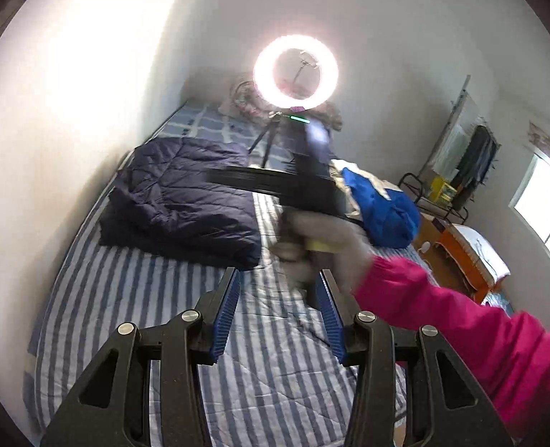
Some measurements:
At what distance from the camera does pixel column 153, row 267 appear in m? 0.322 m
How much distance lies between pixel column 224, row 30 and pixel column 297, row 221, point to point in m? 1.568 m
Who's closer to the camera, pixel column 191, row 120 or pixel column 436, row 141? pixel column 191, row 120
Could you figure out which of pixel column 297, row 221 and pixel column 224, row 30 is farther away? pixel column 224, row 30
